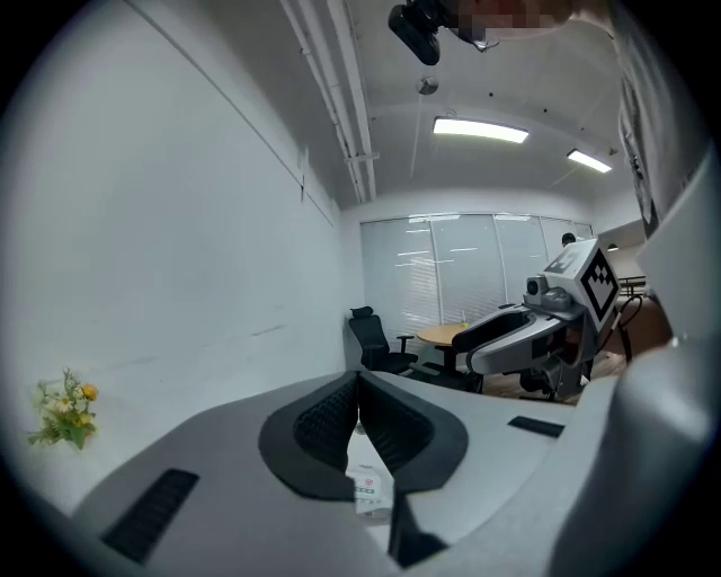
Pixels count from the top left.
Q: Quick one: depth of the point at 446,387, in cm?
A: 99.4 centimetres
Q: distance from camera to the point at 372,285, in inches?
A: 90.7 inches
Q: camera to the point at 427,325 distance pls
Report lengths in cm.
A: 215.3 centimetres
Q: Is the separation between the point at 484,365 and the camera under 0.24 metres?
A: Yes
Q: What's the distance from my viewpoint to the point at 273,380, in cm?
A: 71.9 centimetres
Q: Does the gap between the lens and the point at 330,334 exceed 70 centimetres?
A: Yes
